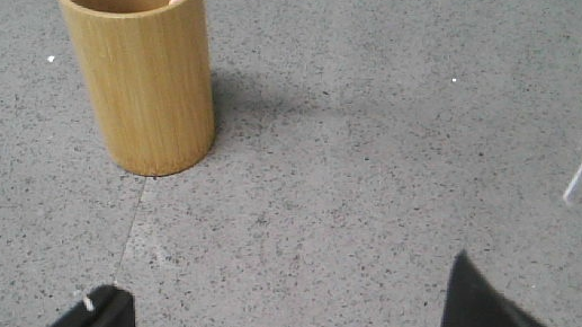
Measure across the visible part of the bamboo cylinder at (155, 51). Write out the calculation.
True size ≈ 7.8 cm
Opposite edges: (83, 76), (206, 35)
Size in the image = √((206 − 83)² + (76 − 35)²) = 130 px
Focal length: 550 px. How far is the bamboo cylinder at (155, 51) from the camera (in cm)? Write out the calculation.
Distance = focal length × true size / size in the image = 550 × 7.8 / 130 = 33.0 cm
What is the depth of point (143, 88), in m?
0.328
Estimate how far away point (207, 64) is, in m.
0.363
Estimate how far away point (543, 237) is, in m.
0.360
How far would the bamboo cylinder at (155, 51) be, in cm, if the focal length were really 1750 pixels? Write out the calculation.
Distance = focal length × true size / size in the image = 1750 × 7.8 / 130 = 105.0 cm
